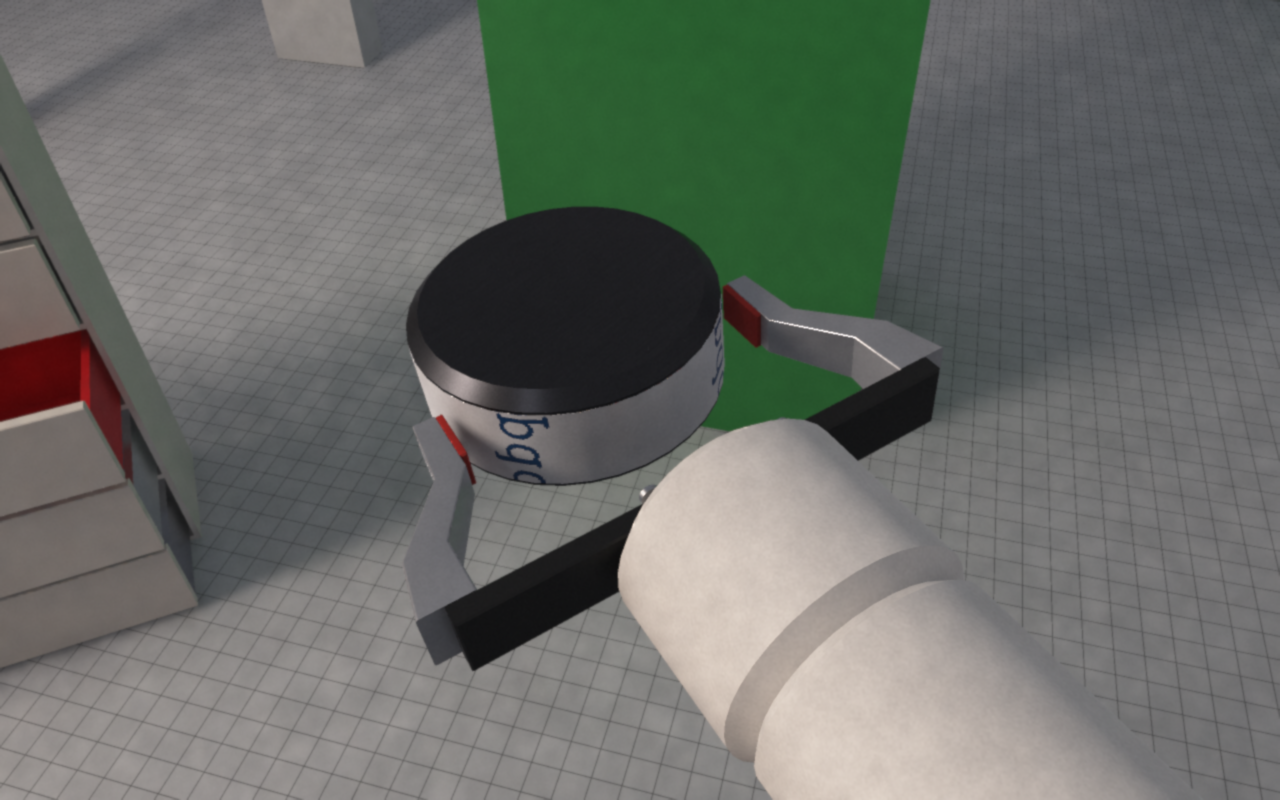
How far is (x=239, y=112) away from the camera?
200.3 cm

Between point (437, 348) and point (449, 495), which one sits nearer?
point (449, 495)

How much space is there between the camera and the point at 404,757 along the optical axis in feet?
3.266

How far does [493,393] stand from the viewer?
24.1 centimetres

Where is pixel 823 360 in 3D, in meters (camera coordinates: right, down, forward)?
(0.049, -0.011, 0.267)

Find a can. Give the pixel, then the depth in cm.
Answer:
[570,344], 24.9 cm

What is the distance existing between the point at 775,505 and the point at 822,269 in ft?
3.093

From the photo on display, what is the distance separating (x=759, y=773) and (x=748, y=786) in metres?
0.844

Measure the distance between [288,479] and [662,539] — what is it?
3.831 ft

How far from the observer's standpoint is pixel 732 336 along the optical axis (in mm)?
1202

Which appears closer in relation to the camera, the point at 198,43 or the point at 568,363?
the point at 568,363

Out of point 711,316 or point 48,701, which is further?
point 48,701

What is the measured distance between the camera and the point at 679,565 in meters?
0.195

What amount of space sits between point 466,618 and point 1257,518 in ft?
4.136

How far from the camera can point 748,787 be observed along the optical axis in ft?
3.168

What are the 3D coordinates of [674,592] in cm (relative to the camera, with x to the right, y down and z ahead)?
(0.7, 3.8, 19.5)

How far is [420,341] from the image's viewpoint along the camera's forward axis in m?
0.256

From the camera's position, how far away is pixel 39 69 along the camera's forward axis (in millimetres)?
2168
